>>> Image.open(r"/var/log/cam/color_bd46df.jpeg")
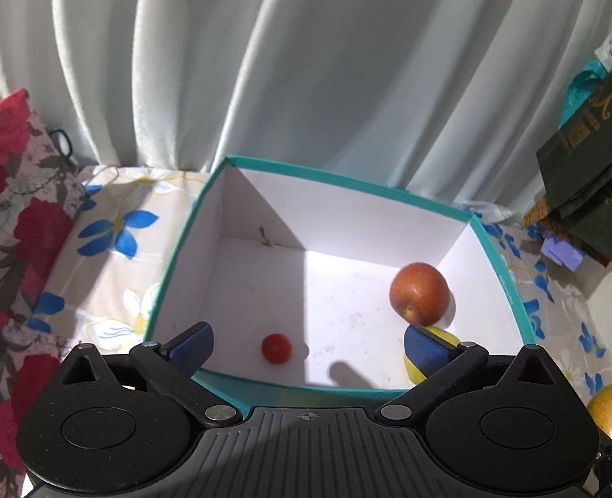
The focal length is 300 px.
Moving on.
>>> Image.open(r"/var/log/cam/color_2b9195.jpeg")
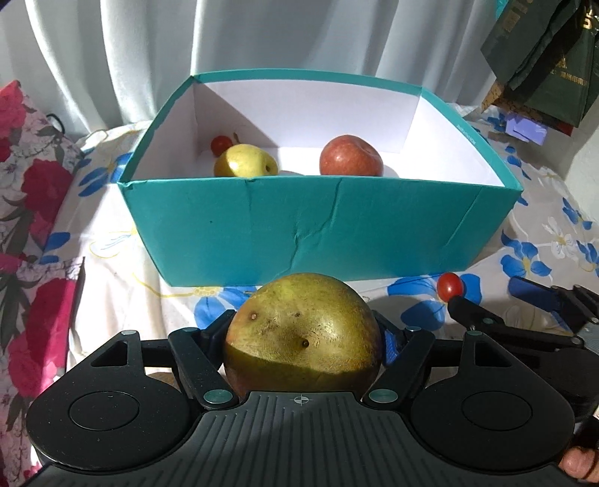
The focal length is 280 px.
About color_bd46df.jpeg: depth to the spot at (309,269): 341 mm.
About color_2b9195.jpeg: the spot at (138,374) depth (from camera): 63 mm.
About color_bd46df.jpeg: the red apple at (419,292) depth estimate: 274 mm.
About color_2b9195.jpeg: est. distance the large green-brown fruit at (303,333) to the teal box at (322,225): 88 mm.
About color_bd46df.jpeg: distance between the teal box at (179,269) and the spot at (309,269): 177 mm.
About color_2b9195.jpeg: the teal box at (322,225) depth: 173 mm.
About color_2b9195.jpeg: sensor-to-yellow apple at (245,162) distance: 237 mm.
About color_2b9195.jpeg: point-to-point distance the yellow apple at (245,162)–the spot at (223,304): 122 mm.
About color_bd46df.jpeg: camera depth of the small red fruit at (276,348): 253 mm.
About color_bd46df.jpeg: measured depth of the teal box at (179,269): 188 mm.
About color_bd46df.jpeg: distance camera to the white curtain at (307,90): 367 mm.
